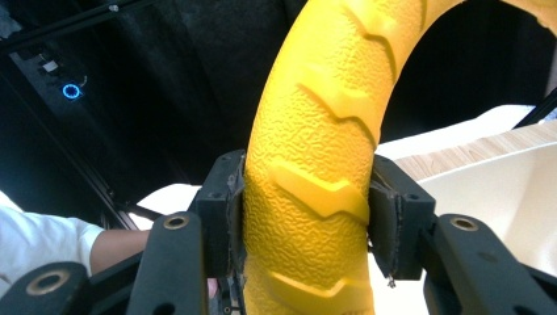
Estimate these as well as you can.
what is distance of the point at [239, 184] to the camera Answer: 83 mm
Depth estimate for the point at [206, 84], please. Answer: 1162 mm
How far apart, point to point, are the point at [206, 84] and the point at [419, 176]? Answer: 940 mm
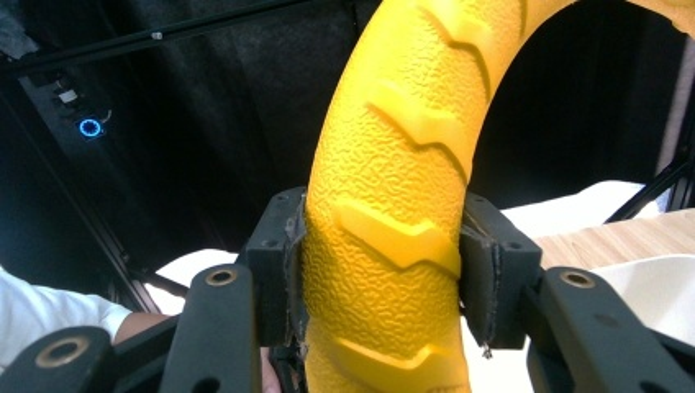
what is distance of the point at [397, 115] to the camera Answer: 77 mm
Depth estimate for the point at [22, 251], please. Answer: 1190 mm
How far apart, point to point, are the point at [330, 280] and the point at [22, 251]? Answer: 1561 mm
